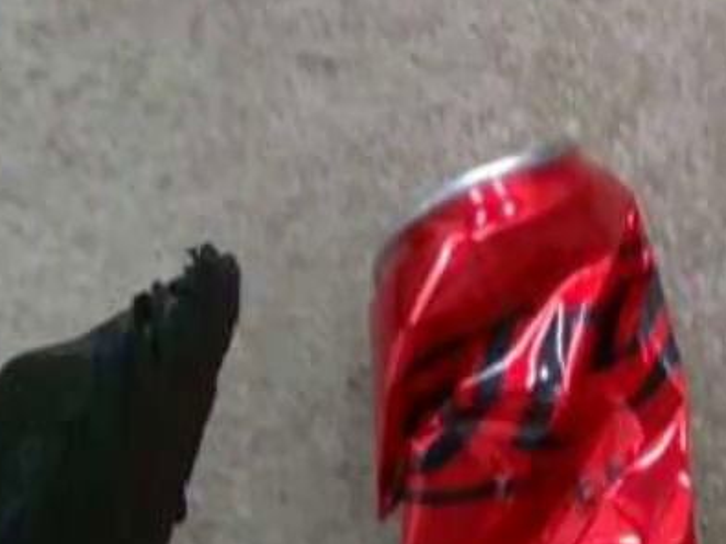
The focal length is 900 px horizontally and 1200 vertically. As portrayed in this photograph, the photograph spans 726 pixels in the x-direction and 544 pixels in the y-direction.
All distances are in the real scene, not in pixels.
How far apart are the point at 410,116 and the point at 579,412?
0.345 ft

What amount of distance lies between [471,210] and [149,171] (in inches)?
4.68

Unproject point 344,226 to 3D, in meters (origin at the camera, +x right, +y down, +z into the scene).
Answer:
(-0.004, -0.009, 0.243)

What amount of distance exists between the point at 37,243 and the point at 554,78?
0.475 ft

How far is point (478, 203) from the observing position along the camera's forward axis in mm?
176

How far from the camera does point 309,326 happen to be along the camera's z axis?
23.2 centimetres

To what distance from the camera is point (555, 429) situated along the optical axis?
0.166 m

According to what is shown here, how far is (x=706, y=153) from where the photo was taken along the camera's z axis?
9.01 inches

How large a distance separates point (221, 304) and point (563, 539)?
7.4cm

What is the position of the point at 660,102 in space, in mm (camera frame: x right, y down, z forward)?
(83, -36, 239)

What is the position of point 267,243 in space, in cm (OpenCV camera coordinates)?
(-2.4, -0.6, 24.6)

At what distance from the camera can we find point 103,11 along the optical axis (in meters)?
0.292

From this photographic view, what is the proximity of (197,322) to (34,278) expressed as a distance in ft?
0.509

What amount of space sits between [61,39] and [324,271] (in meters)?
0.109

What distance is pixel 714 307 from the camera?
21.0 cm

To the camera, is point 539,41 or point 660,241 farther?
point 539,41

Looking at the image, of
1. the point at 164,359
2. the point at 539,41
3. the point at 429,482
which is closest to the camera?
the point at 164,359

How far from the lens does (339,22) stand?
0.896 feet

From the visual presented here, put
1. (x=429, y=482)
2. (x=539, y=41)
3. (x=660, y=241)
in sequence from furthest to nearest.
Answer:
(x=539, y=41) > (x=660, y=241) > (x=429, y=482)

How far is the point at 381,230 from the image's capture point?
240 millimetres

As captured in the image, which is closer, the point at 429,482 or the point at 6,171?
the point at 429,482

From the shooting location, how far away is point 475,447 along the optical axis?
16.7 centimetres
